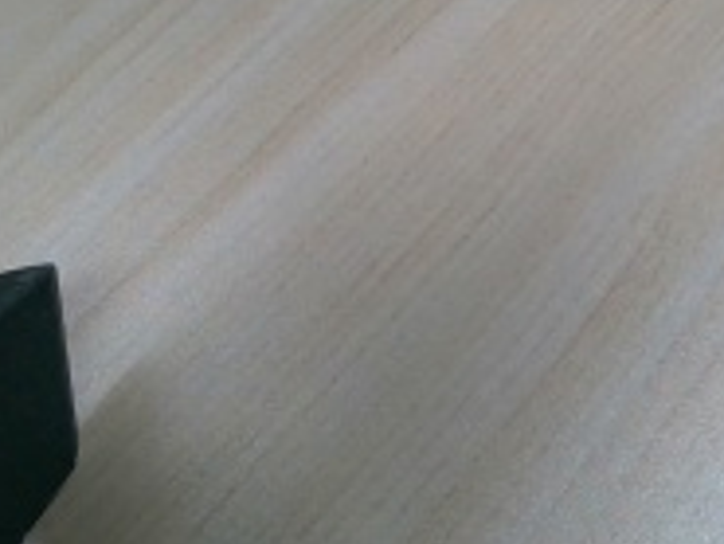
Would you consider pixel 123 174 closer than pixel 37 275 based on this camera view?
No

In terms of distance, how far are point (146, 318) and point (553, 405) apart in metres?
0.051

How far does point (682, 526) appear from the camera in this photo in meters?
0.095

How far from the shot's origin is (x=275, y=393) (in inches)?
4.08

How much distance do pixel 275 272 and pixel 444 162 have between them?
0.090ft

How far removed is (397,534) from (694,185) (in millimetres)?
60

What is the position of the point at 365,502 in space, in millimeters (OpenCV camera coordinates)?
(1, 26, 98)

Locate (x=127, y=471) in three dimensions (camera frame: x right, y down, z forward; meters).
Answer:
(-0.027, 0.023, 0.101)

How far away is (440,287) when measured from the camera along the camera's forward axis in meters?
0.108

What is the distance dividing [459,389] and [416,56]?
0.050 m

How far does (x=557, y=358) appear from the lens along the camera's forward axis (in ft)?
0.340

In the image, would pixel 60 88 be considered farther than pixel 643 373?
Yes

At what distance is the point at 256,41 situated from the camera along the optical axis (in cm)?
12.5

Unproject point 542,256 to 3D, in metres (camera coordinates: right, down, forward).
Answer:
(0.023, -0.002, 0.109)

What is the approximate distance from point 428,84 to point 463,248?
27mm

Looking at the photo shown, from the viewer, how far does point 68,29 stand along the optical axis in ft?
0.418

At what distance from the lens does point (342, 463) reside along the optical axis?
10.0 cm

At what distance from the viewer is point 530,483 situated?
0.098 meters

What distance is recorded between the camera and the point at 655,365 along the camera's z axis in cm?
10.3

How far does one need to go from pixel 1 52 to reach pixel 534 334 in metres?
0.087
